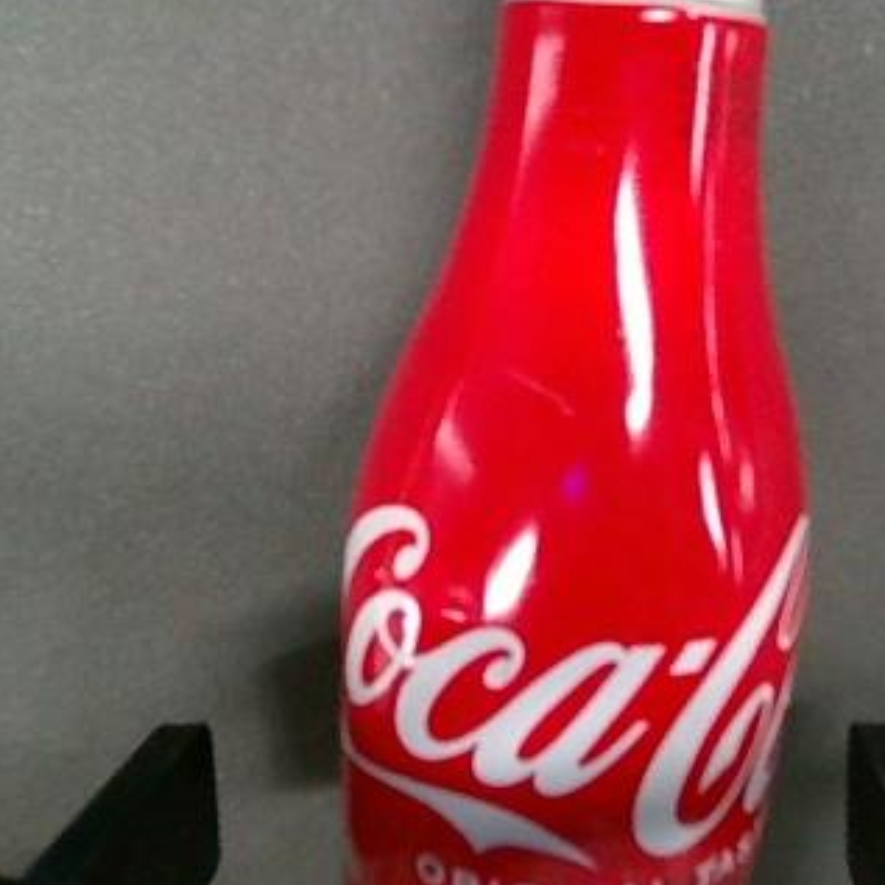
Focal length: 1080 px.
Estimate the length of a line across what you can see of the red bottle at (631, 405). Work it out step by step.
True span ≈ 4.4 cm
Endpoints: (385, 399), (793, 409)
Span in pixels = √((793 - 385)² + (409 - 399)²) = 408 px
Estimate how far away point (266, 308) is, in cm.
14.1
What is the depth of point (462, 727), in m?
0.106
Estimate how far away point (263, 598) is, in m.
0.150
